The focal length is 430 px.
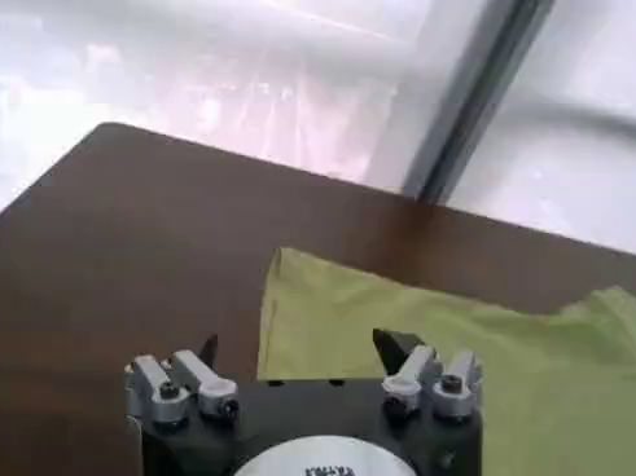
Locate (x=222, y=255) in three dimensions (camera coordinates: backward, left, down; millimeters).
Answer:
(-416, 95, 17)

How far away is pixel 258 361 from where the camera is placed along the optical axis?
0.33 m

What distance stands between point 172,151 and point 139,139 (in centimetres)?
5.3

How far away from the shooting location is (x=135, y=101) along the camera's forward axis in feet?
2.30

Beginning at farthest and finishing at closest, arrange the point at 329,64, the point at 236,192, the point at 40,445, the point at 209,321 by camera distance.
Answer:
1. the point at 329,64
2. the point at 236,192
3. the point at 209,321
4. the point at 40,445

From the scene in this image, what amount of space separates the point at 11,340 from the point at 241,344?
165 millimetres

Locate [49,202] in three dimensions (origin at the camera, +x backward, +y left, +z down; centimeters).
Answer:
(-40.6, 27.1, -3.6)

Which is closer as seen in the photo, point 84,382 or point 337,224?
point 84,382

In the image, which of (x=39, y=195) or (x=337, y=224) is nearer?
(x=39, y=195)

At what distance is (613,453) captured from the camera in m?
0.35

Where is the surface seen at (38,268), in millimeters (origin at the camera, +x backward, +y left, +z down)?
(-336, 235, 26)

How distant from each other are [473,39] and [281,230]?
46.8 centimetres

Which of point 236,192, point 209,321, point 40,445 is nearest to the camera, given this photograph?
point 40,445

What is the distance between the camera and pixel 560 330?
458 mm

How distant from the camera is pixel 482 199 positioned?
34.35 inches

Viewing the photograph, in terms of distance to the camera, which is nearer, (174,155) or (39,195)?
(39,195)

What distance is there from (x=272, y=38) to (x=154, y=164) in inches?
11.80

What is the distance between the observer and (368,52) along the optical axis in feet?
2.27

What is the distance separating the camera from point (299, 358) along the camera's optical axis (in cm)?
34.3

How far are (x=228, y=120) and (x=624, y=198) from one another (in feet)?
2.52

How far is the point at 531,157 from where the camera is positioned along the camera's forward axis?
2.698 ft

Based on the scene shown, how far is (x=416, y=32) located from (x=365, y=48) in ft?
0.26

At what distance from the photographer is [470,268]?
0.52 metres
